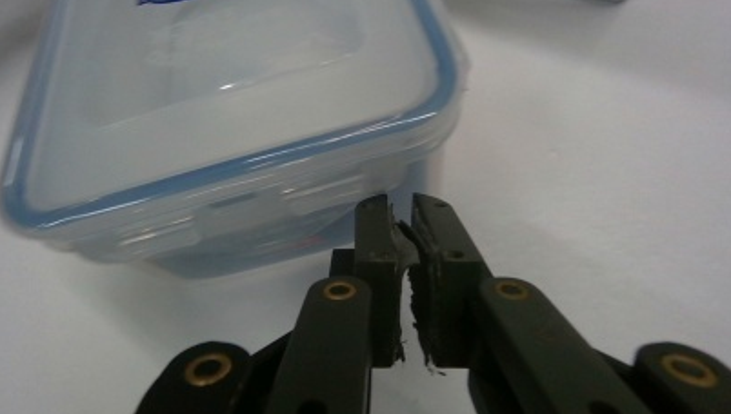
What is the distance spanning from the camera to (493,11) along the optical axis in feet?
0.65

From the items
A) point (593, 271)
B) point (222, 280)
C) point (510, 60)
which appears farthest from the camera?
point (510, 60)

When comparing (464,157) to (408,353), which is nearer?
(408,353)

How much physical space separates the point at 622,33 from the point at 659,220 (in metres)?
0.09

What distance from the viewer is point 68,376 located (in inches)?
5.86

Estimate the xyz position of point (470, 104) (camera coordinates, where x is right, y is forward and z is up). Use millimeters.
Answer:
(46, 175, 45)

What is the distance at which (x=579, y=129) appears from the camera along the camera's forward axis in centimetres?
16.0

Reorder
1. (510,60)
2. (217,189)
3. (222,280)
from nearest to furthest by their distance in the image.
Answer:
(217,189), (222,280), (510,60)

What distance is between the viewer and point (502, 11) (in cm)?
19.6

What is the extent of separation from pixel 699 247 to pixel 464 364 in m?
0.11

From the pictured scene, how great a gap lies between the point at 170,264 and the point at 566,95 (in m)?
0.18

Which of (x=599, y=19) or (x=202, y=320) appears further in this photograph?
(x=599, y=19)

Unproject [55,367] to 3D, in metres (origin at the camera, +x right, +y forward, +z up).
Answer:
(-0.119, 0.151, -0.062)

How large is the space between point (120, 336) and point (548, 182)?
0.577 feet

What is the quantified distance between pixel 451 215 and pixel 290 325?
81 millimetres

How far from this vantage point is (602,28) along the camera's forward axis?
181mm

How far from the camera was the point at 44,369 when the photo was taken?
0.15 meters

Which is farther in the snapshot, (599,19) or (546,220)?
(599,19)

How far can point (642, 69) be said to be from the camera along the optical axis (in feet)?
0.55

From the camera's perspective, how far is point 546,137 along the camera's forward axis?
0.530 feet

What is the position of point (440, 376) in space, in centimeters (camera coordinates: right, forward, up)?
(2.4, 12.8, -5.5)

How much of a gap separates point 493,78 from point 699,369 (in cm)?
15.0

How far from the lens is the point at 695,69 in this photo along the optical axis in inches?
6.45
